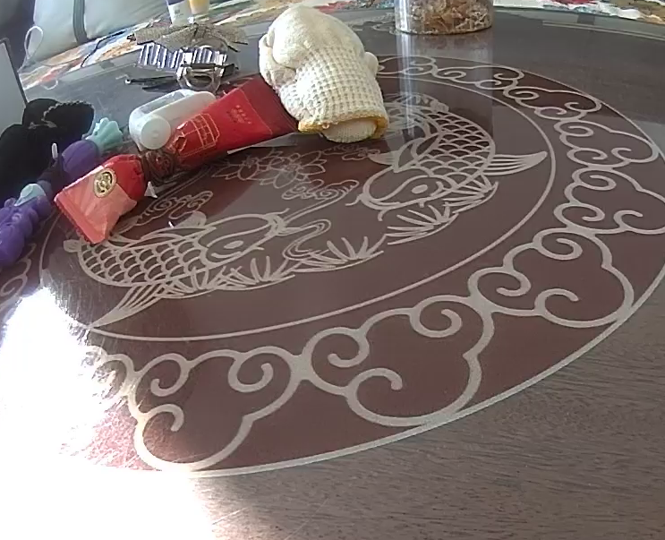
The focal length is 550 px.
(1) Would you say point (x=231, y=73) is behind point (x=658, y=459), depth-wise, from the camera's view?
Solution: Yes
(2) What's the extra depth of point (x=194, y=1) beyond point (x=48, y=485) (inches)?
Solution: Point (x=194, y=1) is farther by 39 in.
(3) Check which of point (x=424, y=41) and point (x=472, y=151) is farther from the camera.
Solution: Point (x=424, y=41) is the more distant one.
(4) Distance of point (x=607, y=535) from camera < 2 in?
Solution: No
